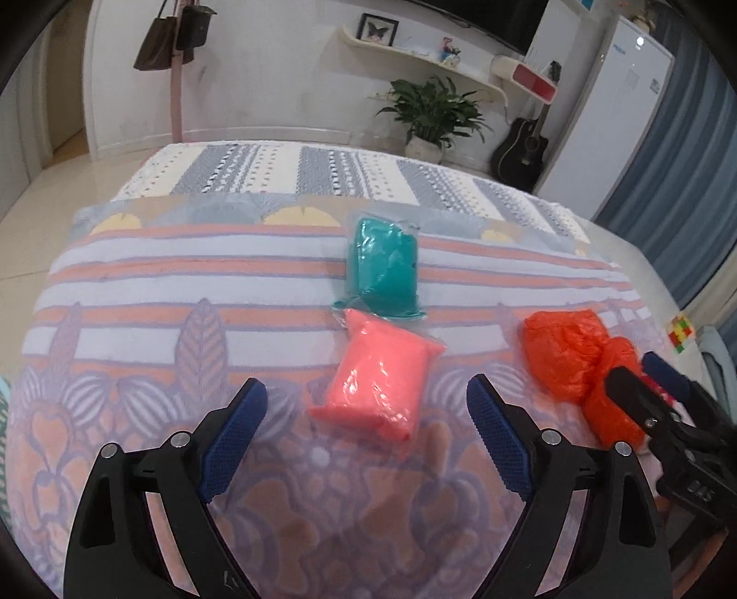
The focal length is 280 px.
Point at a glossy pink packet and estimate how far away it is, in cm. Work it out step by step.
Pixel: (383, 383)
Opposite edges: (339, 365), (422, 396)
Size in the image = √((422 - 339)² + (396 - 365)²) = 89 px
Physical size ≈ 3.8 cm
Distance from the camera = focal length · physical size / size in the image = 280 · 3.8 / 89 = 12.0 cm
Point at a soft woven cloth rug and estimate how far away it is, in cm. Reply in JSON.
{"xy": [231, 295], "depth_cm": 14.4}
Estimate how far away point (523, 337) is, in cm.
18.1
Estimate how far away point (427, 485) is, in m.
0.108
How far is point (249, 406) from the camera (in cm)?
9.2
